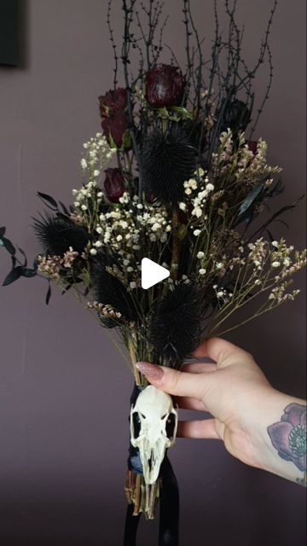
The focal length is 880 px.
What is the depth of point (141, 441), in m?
0.739
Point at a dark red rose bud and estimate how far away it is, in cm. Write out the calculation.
Position in the image: (165, 86)
Edge pixels: (159, 107), (170, 65)
Apparent span = √((170 - 159)² + (107 - 65)²) = 43 px
Physical span ≈ 3.5 cm
Distance = focal length · physical span / apparent span = 880 · 3.5 / 43 = 71.6 cm
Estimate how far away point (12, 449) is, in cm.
89.6
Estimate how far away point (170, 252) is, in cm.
75.7
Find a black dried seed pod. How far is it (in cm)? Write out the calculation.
Position in the image: (176, 323)
Edge pixels: (168, 360), (186, 284)
Apparent span = √((186 - 168)² + (360 - 284)²) = 78 px
Physical span ≈ 6.3 cm
Distance = focal length · physical span / apparent span = 880 · 6.3 / 78 = 71.1 cm
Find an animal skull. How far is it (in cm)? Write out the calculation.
Position in the image: (153, 429)
Edge pixels: (149, 484), (154, 386)
Apparent span = √((154 - 149)² + (484 - 386)²) = 98 px
Physical span ≈ 8.2 cm
Distance = focal length · physical span / apparent span = 880 · 8.2 / 98 = 73.6 cm
